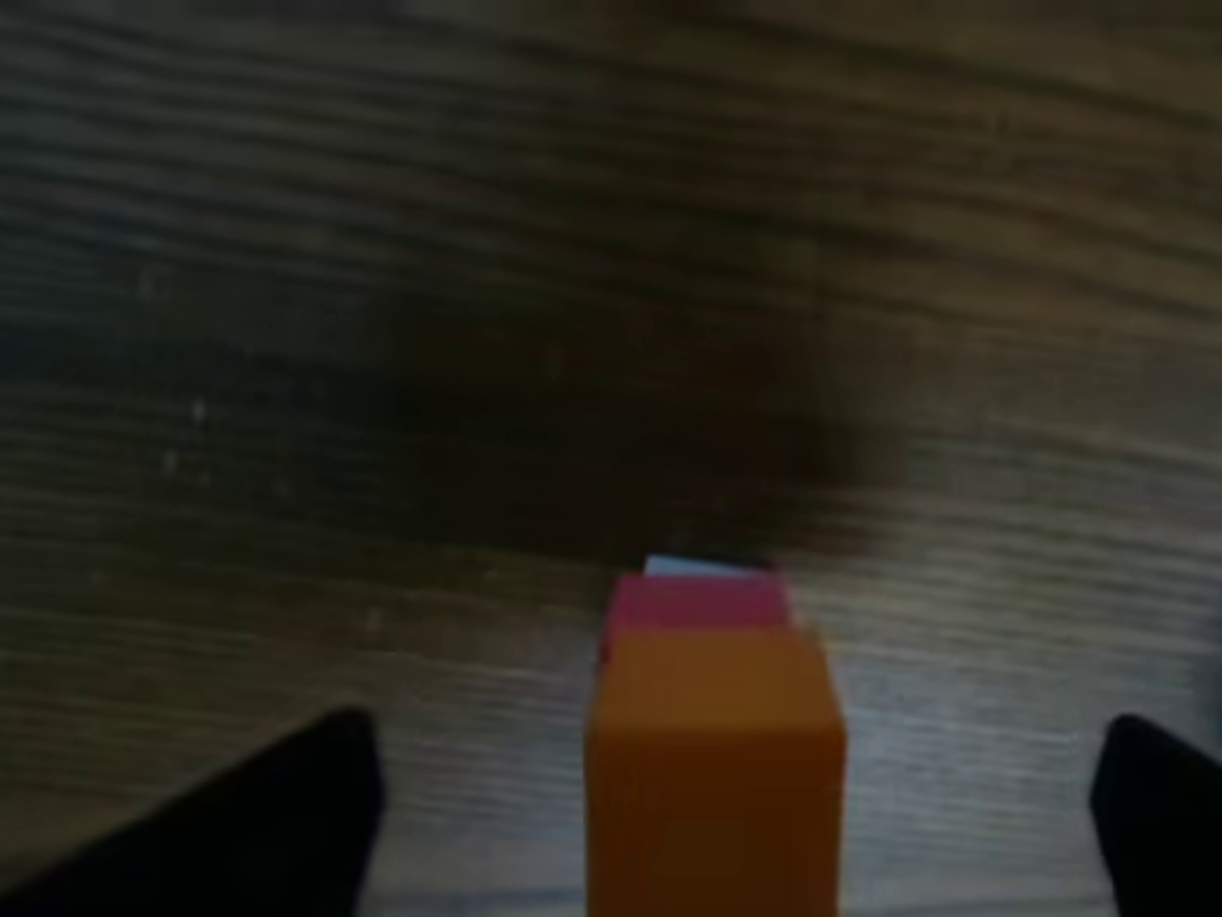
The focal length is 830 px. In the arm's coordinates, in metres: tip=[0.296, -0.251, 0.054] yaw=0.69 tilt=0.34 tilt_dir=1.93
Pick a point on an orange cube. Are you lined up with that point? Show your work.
Orange cube: pixel (714, 727)
Spot straight below the gripper: (730, 766)
Gap right in the image ≈ -0.002 m
Gap up in the image ≈ 0.012 m
Image right, in the arm's axes = (cos(yaw), sin(yaw)) = (cos(0.69), sin(0.69)) = (0.771, 0.637)
Image up, in the arm's axes = (-sin(yaw), cos(yaw)) = (-0.637, 0.771)
Move = gap right × image right + gap up × image up = -0.002 × (0.771, 0.637) + 0.012 × (-0.637, 0.771) = (-0.009, 0.008) m
New position = tip + move = (0.296, -0.251) + (-0.009, 0.008) = (0.287, -0.243) m
Length of the move = √((-0.009)² + 0.008²) = 0.012 m
Lined up (within 0.02 m)? 0.012 < 0.02, so yes
